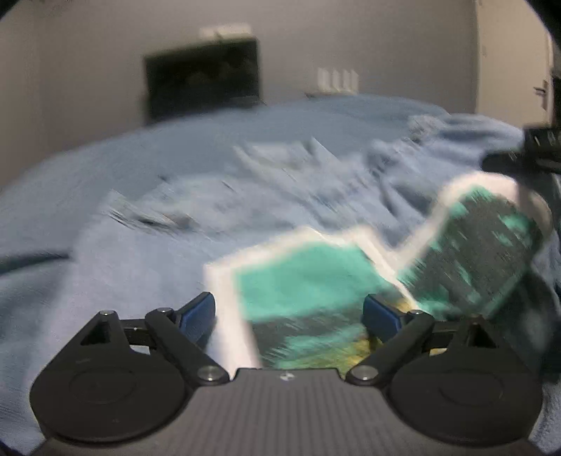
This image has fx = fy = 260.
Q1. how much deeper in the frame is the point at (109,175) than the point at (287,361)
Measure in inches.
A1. 11.9in.

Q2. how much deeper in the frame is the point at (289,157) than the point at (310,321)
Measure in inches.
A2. 10.4in.

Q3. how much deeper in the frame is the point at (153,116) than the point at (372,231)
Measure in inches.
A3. 51.5in.

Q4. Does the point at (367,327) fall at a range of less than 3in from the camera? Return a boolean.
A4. False

